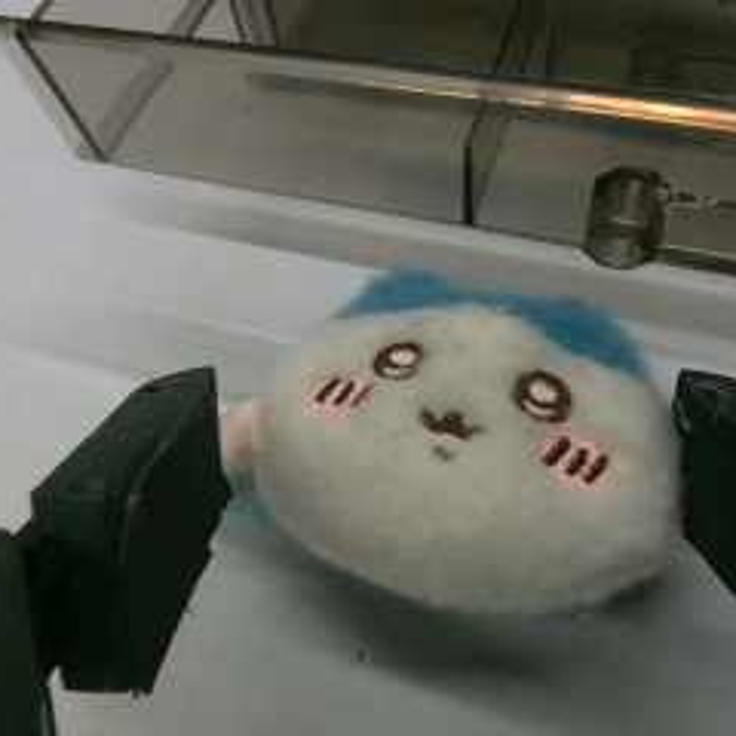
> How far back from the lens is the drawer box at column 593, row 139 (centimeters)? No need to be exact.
9 cm
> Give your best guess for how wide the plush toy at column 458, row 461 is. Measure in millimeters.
54 mm
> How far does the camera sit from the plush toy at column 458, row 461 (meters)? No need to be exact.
0.09 m
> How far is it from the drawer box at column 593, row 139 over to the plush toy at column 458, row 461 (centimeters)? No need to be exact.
5 cm
